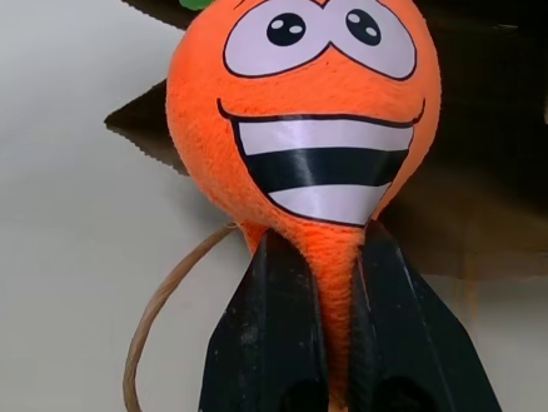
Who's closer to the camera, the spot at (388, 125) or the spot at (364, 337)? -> the spot at (364, 337)
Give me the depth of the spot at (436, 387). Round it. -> 6 centimetres
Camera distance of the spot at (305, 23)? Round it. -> 10 centimetres
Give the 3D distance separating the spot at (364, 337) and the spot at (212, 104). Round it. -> 5 centimetres
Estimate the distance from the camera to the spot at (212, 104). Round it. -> 10 centimetres
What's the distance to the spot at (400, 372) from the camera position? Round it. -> 6 centimetres
